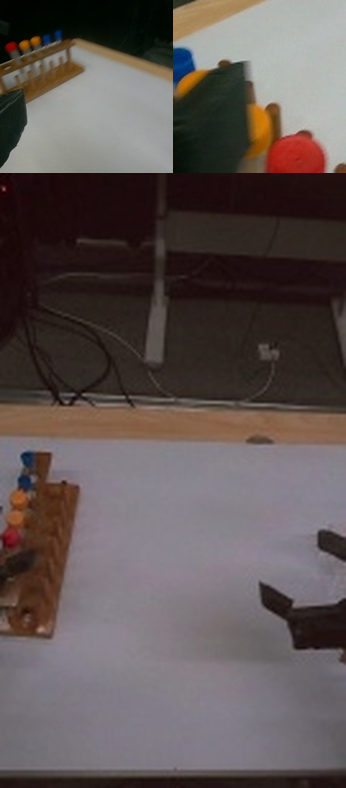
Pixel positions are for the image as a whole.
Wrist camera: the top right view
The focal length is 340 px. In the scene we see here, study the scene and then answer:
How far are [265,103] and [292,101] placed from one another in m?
0.024

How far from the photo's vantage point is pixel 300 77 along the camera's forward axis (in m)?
0.340

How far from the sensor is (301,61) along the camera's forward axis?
356mm

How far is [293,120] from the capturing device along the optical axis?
0.300 metres

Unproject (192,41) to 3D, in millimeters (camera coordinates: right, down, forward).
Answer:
(-72, -51, 403)

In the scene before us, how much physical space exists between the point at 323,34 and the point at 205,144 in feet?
1.092

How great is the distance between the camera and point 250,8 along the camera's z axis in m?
0.443

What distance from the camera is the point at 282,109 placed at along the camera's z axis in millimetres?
311

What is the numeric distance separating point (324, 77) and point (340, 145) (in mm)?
85

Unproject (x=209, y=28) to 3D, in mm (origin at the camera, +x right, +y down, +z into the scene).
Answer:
(-56, -68, 419)

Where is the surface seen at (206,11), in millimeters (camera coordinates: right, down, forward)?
(-69, -102, 483)

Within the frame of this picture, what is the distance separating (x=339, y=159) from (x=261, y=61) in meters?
0.144

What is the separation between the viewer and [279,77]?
343mm

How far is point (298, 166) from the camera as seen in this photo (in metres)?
0.117

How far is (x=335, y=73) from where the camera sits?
335 mm

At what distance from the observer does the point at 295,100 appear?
317 millimetres

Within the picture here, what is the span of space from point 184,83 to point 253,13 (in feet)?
0.960
